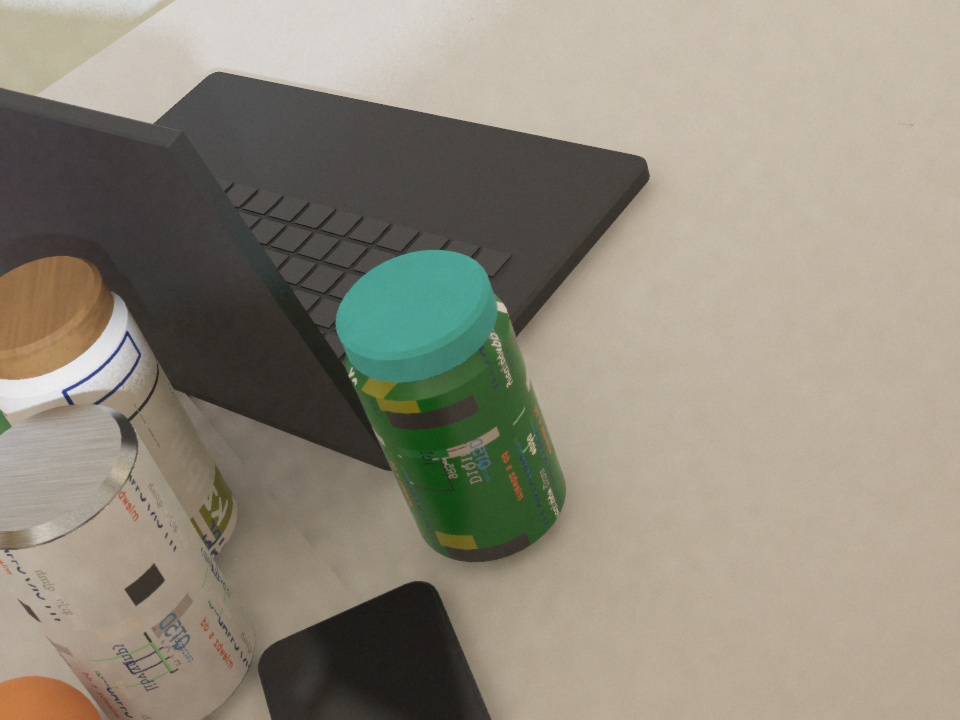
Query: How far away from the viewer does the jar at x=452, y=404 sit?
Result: 0.545 m
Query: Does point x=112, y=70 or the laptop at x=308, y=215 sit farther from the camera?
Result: Point x=112, y=70
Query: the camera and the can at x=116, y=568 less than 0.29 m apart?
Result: No
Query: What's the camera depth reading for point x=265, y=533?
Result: 0.651 m
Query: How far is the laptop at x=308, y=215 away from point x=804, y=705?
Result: 0.383 m
